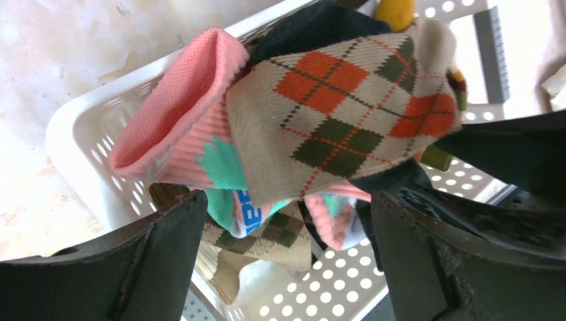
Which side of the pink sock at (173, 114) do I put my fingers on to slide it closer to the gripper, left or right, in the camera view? left
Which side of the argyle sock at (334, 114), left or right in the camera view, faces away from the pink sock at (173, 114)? right
